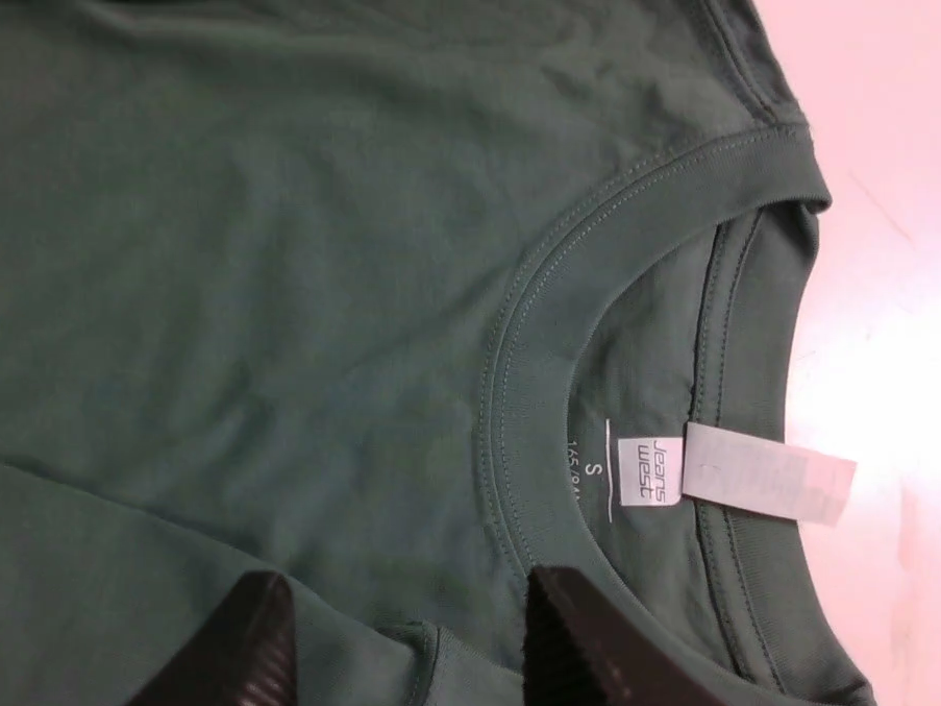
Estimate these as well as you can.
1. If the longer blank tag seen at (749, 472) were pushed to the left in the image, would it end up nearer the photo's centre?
yes
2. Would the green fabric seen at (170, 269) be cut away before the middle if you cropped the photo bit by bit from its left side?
yes
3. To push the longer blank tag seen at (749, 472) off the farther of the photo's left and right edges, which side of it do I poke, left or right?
right
